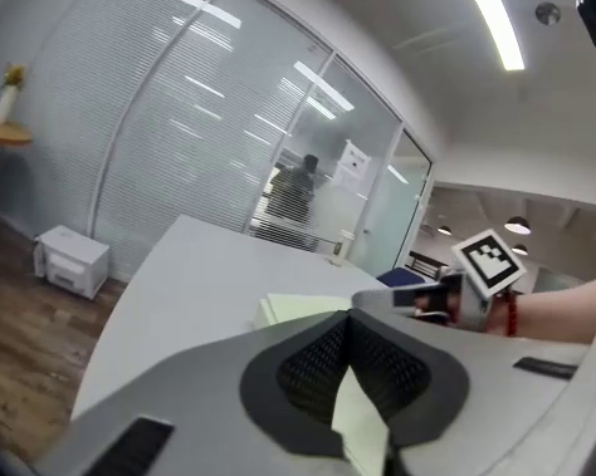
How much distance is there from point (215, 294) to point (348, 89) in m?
1.868

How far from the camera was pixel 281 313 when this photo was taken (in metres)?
0.313

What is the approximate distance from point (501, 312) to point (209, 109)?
1566 mm

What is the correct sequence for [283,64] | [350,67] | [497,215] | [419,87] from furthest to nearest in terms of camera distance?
[497,215]
[419,87]
[350,67]
[283,64]

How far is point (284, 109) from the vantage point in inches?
49.96

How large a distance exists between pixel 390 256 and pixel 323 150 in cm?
164.4

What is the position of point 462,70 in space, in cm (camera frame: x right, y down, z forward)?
(207.3, -223.9, 134.7)

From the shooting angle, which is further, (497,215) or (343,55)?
(497,215)

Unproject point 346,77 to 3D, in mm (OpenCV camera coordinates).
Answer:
(375, -1457, 1330)

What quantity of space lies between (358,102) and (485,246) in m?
1.878

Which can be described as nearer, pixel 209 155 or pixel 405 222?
pixel 209 155

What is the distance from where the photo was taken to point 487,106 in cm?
156.1

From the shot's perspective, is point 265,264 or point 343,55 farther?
point 343,55

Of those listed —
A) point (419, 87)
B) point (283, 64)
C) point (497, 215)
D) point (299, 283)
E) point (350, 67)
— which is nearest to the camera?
point (299, 283)

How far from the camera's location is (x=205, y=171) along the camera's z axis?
4.014 feet

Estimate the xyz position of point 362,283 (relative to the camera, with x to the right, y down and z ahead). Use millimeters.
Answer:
(297, 218, 847)

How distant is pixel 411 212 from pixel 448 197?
11.808ft

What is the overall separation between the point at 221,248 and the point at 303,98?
1.332m

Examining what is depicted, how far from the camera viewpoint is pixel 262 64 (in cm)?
108.3

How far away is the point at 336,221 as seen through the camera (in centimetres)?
177.8

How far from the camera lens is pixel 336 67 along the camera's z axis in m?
1.265

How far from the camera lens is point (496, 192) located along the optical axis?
155.7 centimetres

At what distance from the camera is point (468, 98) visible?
1.773 metres
